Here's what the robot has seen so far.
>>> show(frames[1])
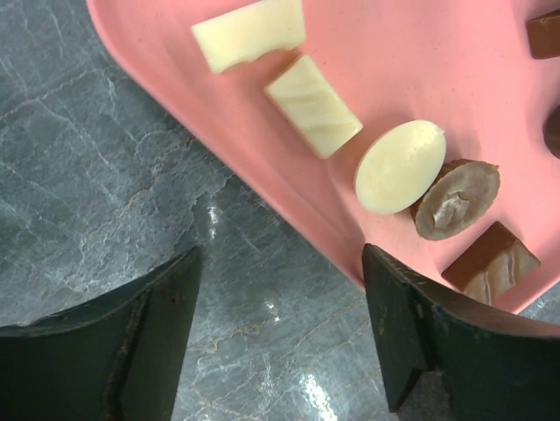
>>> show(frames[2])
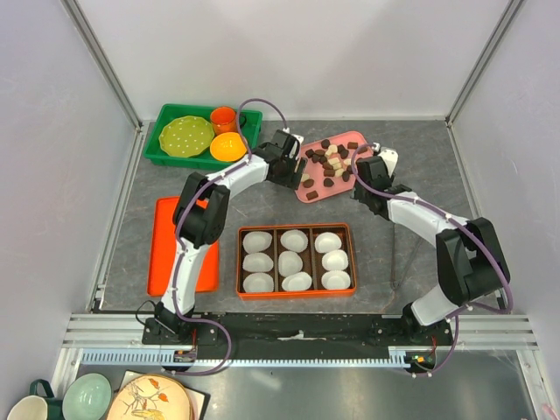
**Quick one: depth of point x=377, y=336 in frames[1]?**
127 mm

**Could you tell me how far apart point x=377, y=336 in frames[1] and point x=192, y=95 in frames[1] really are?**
113 mm

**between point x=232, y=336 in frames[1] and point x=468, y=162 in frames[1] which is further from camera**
point x=232, y=336 in frames[1]

